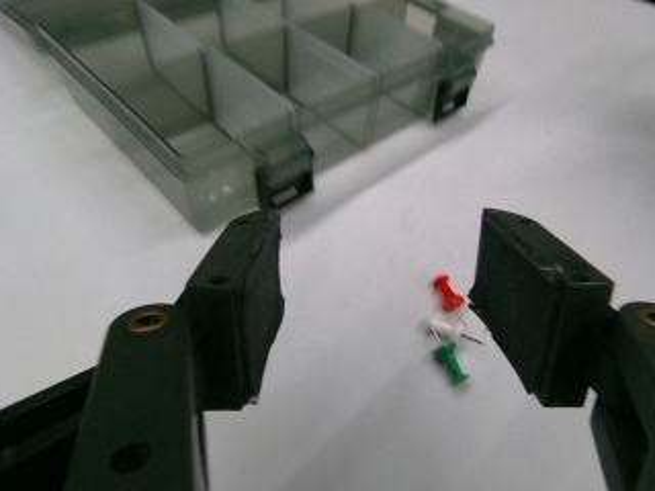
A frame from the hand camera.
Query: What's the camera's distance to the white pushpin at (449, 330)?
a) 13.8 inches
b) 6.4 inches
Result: b) 6.4 inches
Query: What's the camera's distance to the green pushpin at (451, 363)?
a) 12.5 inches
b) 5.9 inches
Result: b) 5.9 inches
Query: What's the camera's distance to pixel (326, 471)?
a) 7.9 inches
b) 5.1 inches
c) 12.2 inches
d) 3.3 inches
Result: b) 5.1 inches
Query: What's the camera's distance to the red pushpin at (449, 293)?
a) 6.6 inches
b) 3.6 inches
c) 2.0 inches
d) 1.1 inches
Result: a) 6.6 inches
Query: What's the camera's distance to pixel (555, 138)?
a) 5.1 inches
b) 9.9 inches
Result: b) 9.9 inches
